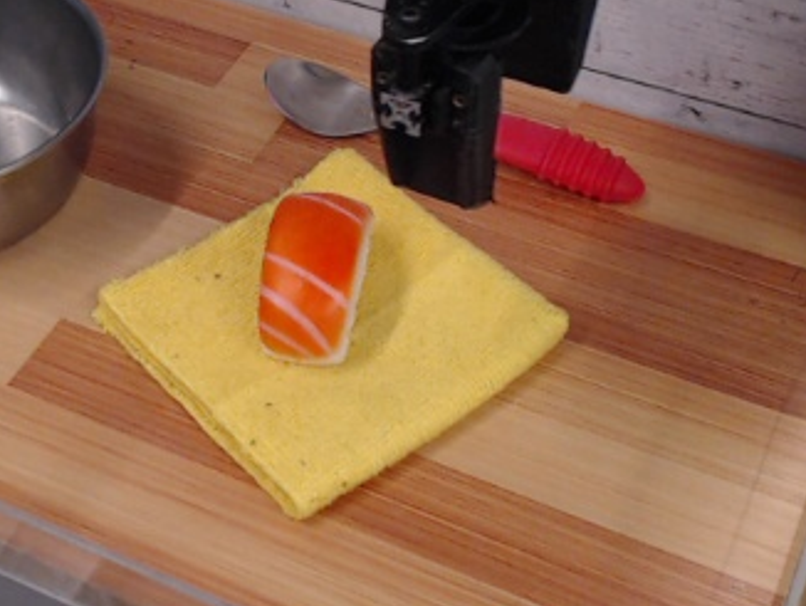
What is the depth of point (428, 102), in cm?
34.5
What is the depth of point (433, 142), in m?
0.372
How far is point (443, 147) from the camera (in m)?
0.371
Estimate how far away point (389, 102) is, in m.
0.346
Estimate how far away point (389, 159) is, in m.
0.376
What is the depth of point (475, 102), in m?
0.346
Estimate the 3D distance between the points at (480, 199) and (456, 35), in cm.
4.9
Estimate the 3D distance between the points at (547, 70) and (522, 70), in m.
0.008
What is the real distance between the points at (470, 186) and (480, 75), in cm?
3.6
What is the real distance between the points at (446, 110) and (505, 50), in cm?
7.6
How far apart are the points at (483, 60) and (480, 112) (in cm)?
1.2
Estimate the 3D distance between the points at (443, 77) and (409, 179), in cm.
4.6
